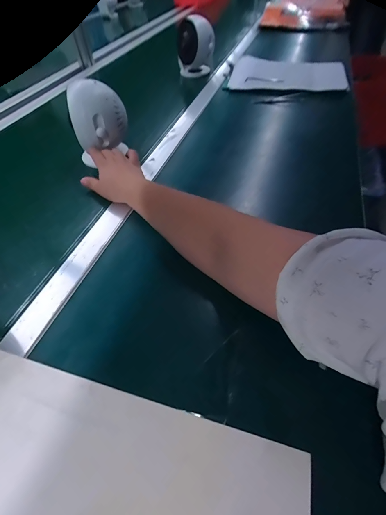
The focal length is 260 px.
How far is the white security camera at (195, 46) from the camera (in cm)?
75.3
